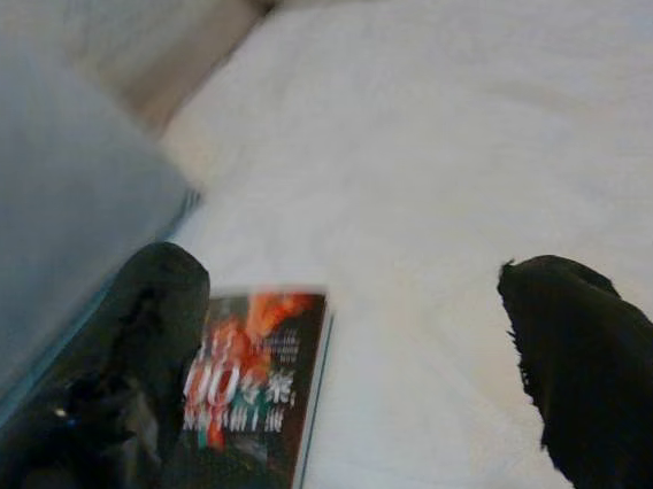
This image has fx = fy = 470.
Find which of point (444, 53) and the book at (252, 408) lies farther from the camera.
Probably point (444, 53).
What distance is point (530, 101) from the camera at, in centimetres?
46.5 cm from the camera.
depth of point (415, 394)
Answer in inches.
I'd estimate 10.1 in.
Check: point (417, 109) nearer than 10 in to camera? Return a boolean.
false
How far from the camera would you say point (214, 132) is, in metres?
Around 0.560 m.
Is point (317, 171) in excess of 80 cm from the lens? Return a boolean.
false
